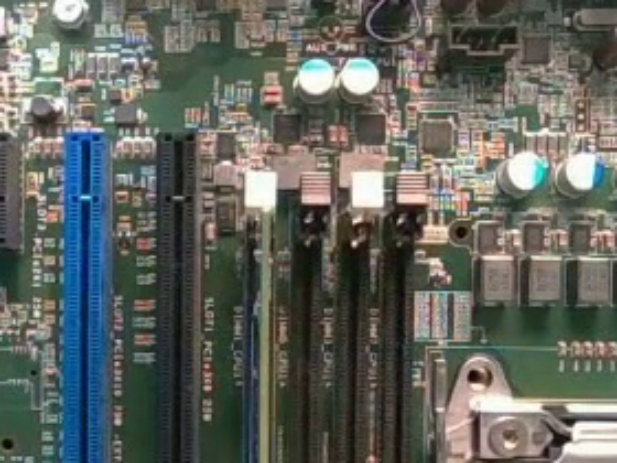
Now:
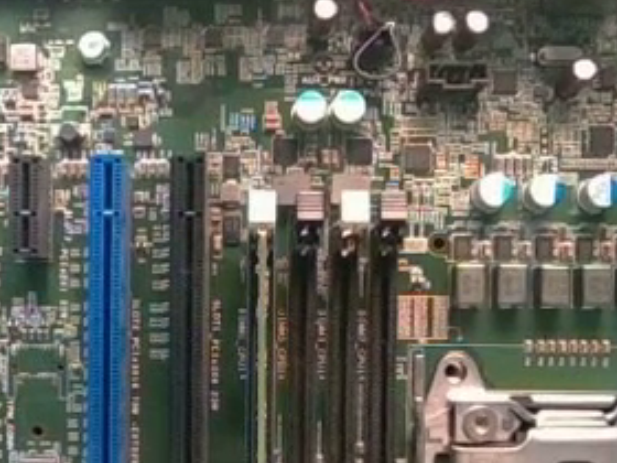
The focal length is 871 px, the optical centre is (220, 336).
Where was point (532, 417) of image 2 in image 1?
[566, 430]
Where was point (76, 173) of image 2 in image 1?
[50, 153]
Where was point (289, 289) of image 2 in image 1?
[291, 285]
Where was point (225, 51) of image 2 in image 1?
[220, 15]
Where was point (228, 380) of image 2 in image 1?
[222, 387]
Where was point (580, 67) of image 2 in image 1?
out of view
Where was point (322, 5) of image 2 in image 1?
out of view
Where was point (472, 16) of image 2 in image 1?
out of view
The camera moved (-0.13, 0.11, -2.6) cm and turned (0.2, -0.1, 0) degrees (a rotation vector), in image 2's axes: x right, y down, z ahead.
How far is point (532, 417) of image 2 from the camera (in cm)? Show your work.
Same point in image 1: (566, 430)
Lens distortion: small
With the camera's turn undone = (566, 430) rotated by (-0.2, 0.1, 0) degrees = (568, 433)
Disparity in x = 568 - 532 = 36 px
Pixels from centre = 568 - 220 = 348 px
Depth = (focal length * move right - pixels from centre * move ahead) / disparity = (871 * (-0.13) - 348 * (-2.6)) / 36 = (-113.23 - (-904.8)) / 36 = 791.57 / 36 = 22.0 cm
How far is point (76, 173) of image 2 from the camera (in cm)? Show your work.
Same point in image 1: (50, 153)
Lens distortion: small
With the camera's turn undone = (50, 153) rotated by (-0.2, 0.1, 0) degrees = (52, 156)
Disparity in x = 52 - 76 = -24 px
Pixels from centre = 52 - 220 = -168 px
Depth = (focal length * move right - pixels from centre * move ahead) / disparity = (871 * (-0.13) - (-168) * (-2.6)) / (-24) = (-113.23 - 436.8) / (-24) = -550.03 / (-24) = 22.9 cm
